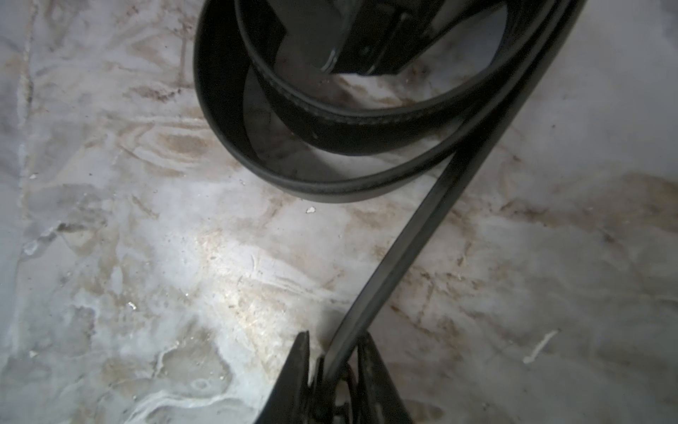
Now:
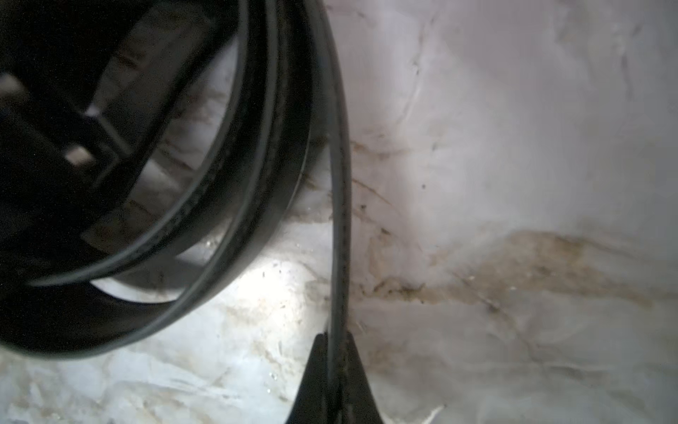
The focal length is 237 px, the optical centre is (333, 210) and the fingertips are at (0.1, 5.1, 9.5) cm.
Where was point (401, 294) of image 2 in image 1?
[526, 216]
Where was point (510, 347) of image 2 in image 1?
[624, 277]
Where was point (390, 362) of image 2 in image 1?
[509, 280]
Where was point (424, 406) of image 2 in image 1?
[539, 328]
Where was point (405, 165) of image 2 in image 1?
[539, 108]
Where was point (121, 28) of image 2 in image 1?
out of view
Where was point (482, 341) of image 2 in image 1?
[598, 268]
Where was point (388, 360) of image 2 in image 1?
[507, 278]
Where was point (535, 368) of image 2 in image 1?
[646, 299]
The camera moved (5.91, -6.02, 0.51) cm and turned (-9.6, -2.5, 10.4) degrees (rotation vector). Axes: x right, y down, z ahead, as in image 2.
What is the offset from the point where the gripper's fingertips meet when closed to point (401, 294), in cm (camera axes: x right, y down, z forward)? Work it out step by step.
Same point in image 1: (526, 216)
Lens distortion: small
Corrected for the turn = (526, 216) rotated by (9.6, 2.5, -10.4) degrees = (543, 137)
Parallax in y = 137 - 294 = -157 px
Pixels from centre = 137 - 210 = -73 px
Depth = (focal length * move down - pixels from centre * move ahead) / parallax = (237 * (-6.02) - (-73) * 0.51) / (-157) = (-1426.74 - (-37.23)) / (-157) = -1389.51 / (-157) = 8.9 cm
Right of the camera ~ 2.5 cm
Down from the camera ~ 2.9 cm
Offset = (right, down, depth) - fingertips = (2.5, 2.9, 8.9) - (0.1, 5.1, 9.5) = (2.4, -2.2, -0.6) cm
Between the fingers? no
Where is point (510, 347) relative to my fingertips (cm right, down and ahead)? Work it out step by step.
Same point in image 1: (624, 277)
Lens distortion: small
Corrected for the turn = (624, 277) rotated by (9.6, 2.5, -10.4) degrees = (651, 182)
Parallax in y = 182 - 347 = -165 px
Pixels from centre = 182 - 210 = -28 px
Depth = (focal length * move down - pixels from centre * move ahead) / parallax = (237 * (-6.02) - (-28) * 0.51) / (-165) = (-1426.74 - (-14.28)) / (-165) = -1412.46 / (-165) = 8.6 cm
Right of the camera ~ 6.4 cm
Down from the camera ~ 4.6 cm
Offset = (right, down, depth) - fingertips = (6.4, 4.6, 8.6) - (0.1, 5.1, 9.5) = (6.3, -0.5, -0.9) cm
Between the fingers? no
